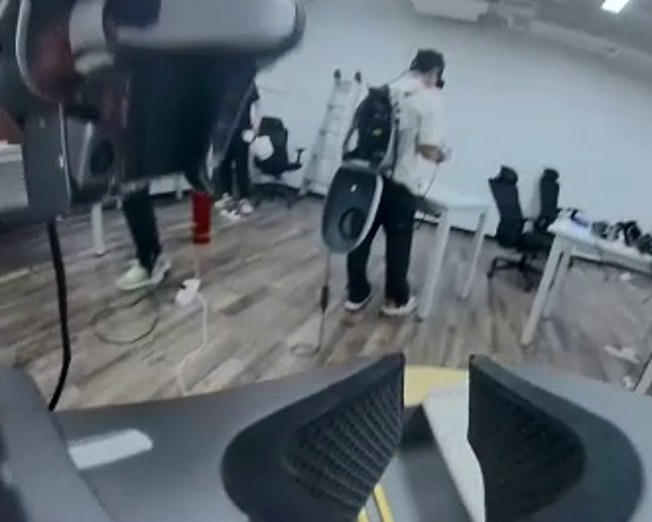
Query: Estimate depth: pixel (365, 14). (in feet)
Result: 10.2 feet.
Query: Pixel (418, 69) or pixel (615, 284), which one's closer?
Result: Pixel (418, 69).
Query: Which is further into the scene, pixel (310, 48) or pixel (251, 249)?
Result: Pixel (310, 48).
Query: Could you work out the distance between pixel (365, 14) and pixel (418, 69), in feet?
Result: 9.3 feet.
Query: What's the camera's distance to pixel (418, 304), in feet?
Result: 6.2 feet.
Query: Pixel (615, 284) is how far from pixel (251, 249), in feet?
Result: 11.6 feet.
